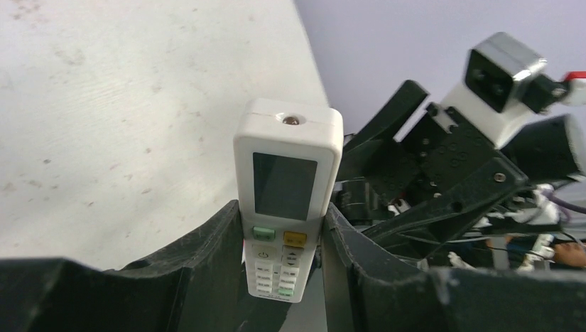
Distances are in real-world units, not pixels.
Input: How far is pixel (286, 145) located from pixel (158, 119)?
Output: 0.301 m.
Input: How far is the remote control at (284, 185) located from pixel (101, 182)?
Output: 0.255 m.
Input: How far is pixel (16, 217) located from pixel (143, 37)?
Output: 0.225 m.
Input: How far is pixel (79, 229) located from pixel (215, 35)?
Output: 0.318 m.
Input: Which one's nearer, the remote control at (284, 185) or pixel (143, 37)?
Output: The remote control at (284, 185).
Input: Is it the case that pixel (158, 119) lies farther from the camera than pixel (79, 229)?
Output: Yes.
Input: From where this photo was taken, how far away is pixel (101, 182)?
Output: 0.292 m.
